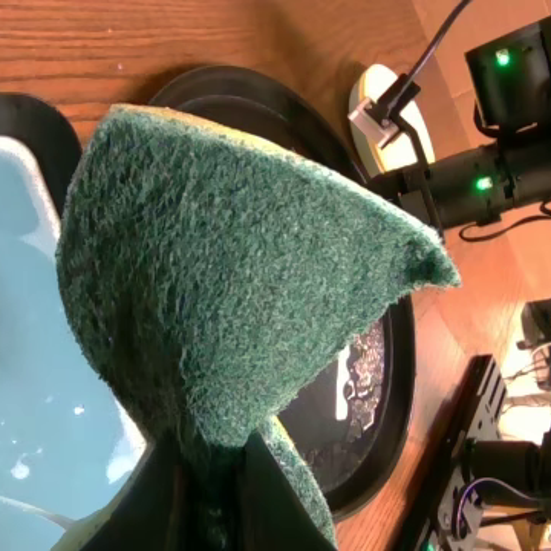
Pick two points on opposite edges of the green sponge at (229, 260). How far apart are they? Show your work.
Real size ≈ 5.9 cm
Opposite edges: (109, 115), (319, 368)
Size in pixels = √((319 − 109)² + (368 − 115)²) = 329 px
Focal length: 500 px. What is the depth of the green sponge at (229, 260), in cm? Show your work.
Distance from the camera = focal length × real size ÷ size in pixels = 500 × 5.9 ÷ 329 = 9.0 cm
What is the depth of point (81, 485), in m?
0.256
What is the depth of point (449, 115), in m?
0.823
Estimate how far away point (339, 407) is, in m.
0.426
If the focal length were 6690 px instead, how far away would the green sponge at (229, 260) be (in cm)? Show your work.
Distance from the camera = focal length × real size ÷ size in pixels = 6690 × 5.9 ÷ 329 = 120.0 cm
